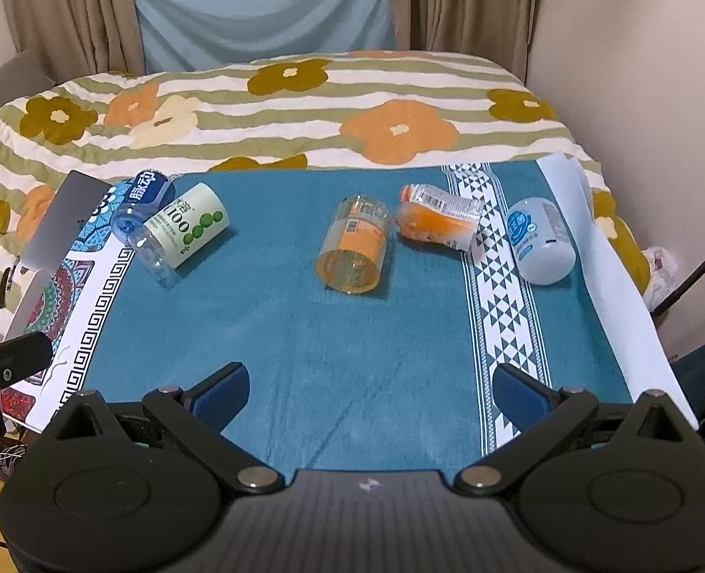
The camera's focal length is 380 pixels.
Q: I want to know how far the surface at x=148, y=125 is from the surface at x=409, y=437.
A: 115.8 cm
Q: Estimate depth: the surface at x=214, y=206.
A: 39.0 cm
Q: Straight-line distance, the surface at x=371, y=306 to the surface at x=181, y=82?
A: 119.3 cm
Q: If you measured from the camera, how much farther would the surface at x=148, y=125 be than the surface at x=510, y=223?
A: 61.5 cm
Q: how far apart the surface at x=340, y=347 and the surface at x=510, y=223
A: 21.6 cm
